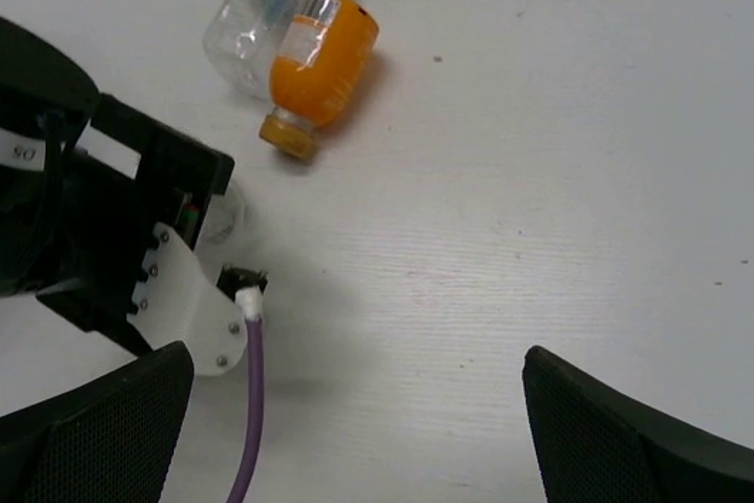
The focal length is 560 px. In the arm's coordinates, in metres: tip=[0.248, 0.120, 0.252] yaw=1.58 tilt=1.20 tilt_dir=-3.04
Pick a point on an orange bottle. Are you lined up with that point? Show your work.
Orange bottle: pixel (324, 56)
Where the gripper would land if lowered vertically: (458, 422)
Gap right in the image ≈ -0.080 m
Gap up in the image ≈ 0.255 m
Image right, in the arm's axes = (cos(yaw), sin(yaw)) = (cos(1.58), sin(1.58)) = (-0.009, 1.000)
Image up, in the arm's axes = (-sin(yaw), cos(yaw)) = (-1.000, -0.009)
Move = gap right · image right + gap up · image up = -0.080 · (-0.009, 1.000) + 0.255 · (-1.000, -0.009) = (-0.254, -0.082) m
New position = tip + move = (0.248, 0.120) + (-0.254, -0.082) = (-0.006, 0.038) m
Length of the move = √((-0.254)² + (-0.082)²) = 0.267 m
Lined up (within 0.02 m)? 0.267 ≥ 0.02, so no
